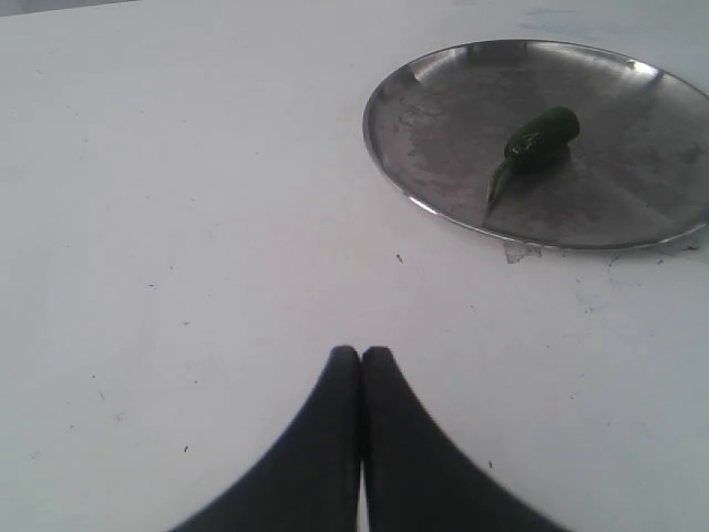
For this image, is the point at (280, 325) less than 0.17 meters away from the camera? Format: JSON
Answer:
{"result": false}
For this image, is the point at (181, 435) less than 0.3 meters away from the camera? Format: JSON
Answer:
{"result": true}
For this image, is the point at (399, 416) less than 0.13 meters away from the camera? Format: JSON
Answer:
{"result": true}
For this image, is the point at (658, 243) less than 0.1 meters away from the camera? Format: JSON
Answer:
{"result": false}
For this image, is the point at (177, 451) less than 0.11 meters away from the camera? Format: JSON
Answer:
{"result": false}
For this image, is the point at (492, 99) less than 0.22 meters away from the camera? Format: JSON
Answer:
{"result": false}
